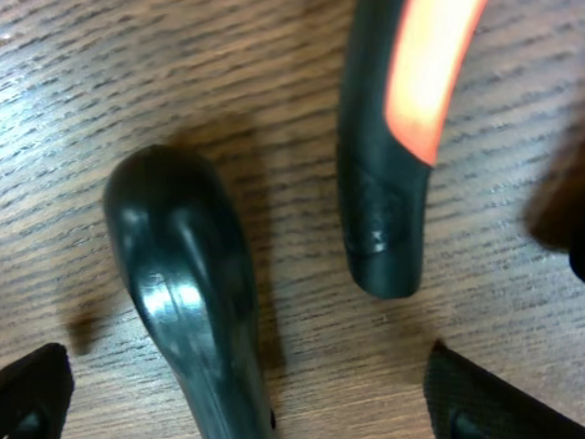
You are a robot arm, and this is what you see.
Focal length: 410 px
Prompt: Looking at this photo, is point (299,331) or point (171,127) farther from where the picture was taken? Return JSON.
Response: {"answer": "point (299,331)"}

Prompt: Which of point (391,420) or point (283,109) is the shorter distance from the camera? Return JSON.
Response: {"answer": "point (283,109)"}

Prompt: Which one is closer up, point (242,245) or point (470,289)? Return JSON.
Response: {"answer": "point (242,245)"}

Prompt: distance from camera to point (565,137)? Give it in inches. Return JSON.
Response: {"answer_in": 3.0}

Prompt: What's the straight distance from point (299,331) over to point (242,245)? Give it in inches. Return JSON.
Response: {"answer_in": 1.4}

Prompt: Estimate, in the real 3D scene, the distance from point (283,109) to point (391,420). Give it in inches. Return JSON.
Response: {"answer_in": 3.4}

